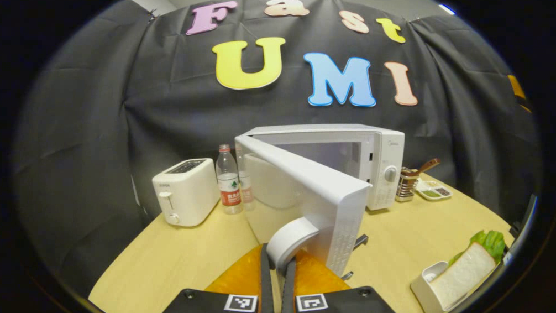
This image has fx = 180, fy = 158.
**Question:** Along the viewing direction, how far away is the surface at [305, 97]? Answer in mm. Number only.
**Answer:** 772

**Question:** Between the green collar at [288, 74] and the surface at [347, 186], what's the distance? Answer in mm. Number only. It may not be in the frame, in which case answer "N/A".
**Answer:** N/A

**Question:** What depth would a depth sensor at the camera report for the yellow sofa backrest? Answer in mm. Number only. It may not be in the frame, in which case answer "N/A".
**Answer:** N/A

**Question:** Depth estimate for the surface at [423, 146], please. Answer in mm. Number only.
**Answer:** 834

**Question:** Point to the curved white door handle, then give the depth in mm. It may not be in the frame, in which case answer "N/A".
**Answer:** [292, 236], 112 mm

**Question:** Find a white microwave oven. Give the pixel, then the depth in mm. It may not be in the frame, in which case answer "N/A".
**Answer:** [359, 155], 453 mm

